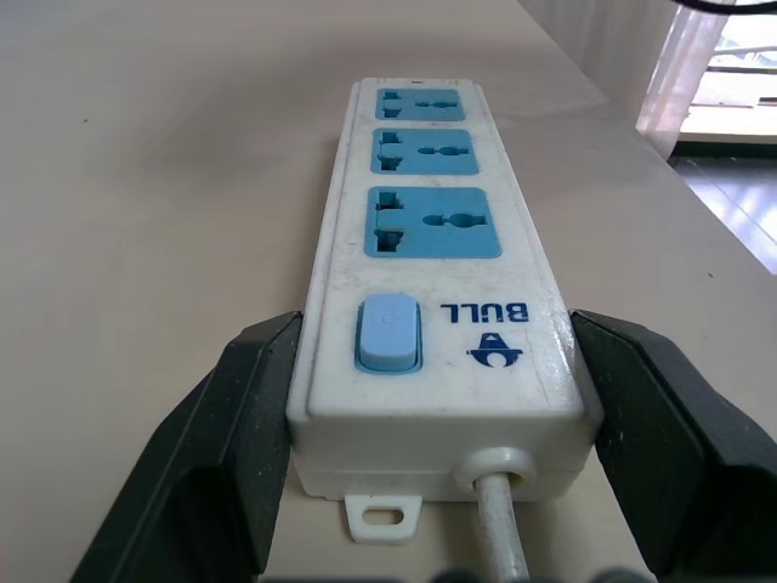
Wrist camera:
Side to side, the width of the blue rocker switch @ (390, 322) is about 1.1 centimeters.
